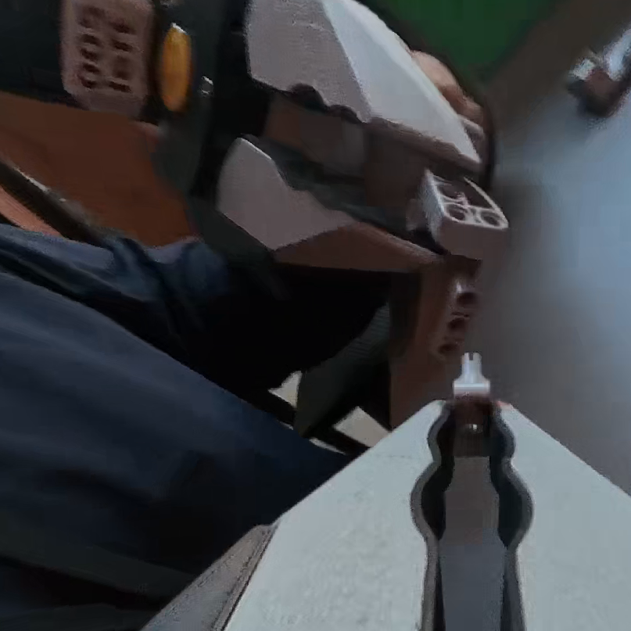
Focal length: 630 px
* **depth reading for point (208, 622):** 78mm
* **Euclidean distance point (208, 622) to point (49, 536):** 246mm
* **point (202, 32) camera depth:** 242mm
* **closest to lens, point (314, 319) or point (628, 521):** point (628, 521)
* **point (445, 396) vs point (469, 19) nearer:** point (445, 396)
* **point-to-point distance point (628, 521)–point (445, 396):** 162mm
